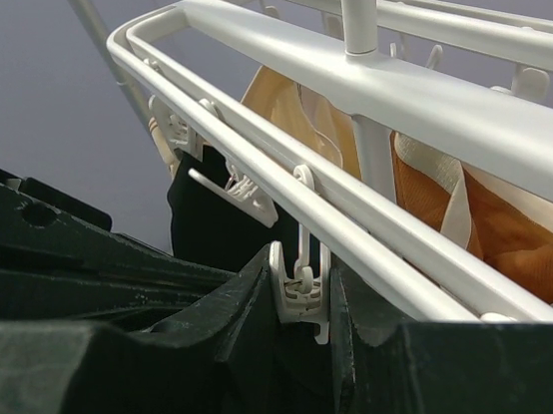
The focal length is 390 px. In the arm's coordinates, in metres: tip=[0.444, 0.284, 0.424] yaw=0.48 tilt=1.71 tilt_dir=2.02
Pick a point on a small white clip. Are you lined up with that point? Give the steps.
Small white clip: at (301, 298)
Where the gripper would land, going straight down: (303, 256)
Gap right in the picture ≈ 0.000 m
Gap up in the picture ≈ -0.019 m
Picture right, in the arm's axes = (cos(yaw), sin(yaw)) = (cos(0.48), sin(0.48)) = (0.887, 0.462)
Picture up, in the arm's axes = (-sin(yaw), cos(yaw)) = (-0.462, 0.887)
Move = gap right × picture right + gap up × picture up = 0.000 × (0.887, 0.462) + (-0.019) × (-0.462, 0.887) = (0.009, -0.017) m
New position = tip + move = (0.444, 0.284) + (0.009, -0.017) = (0.453, 0.267) m
Distance to move = √(0.009² + (-0.017)²) = 0.019 m
Lined up (within 0.02 m)? 0.019 < 0.02, so yes
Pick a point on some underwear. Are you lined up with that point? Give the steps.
Underwear: at (215, 219)
Where the gripper would land, going straight down: (303, 256)
Gap right in the picture ≈ -0.066 m
Gap up in the picture ≈ 0.070 m
Picture right, in the arm's axes = (cos(yaw), sin(yaw)) = (cos(0.48), sin(0.48)) = (0.887, 0.462)
Picture up, in the arm's axes = (-sin(yaw), cos(yaw)) = (-0.462, 0.887)
Move = gap right × picture right + gap up × picture up = -0.066 × (0.887, 0.462) + 0.070 × (-0.462, 0.887) = (-0.091, 0.032) m
New position = tip + move = (0.444, 0.284) + (-0.091, 0.032) = (0.353, 0.316) m
Distance to move = √((-0.091)² + 0.032²) = 0.096 m
Lined up (within 0.02 m)? 0.096 ≥ 0.02, so no
